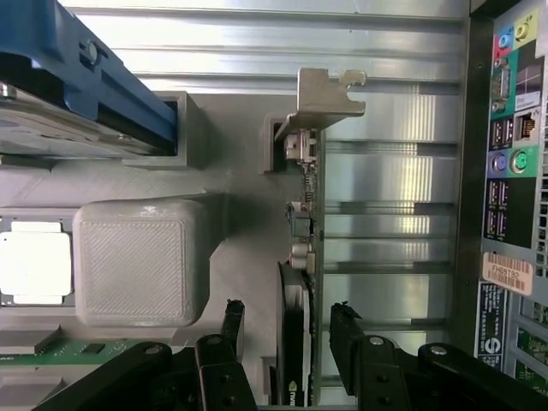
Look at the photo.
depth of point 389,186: 9 inches.
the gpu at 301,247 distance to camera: 6 inches.
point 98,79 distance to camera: 4 inches.
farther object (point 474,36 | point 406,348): Point 406,348.
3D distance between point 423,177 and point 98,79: 8 inches.
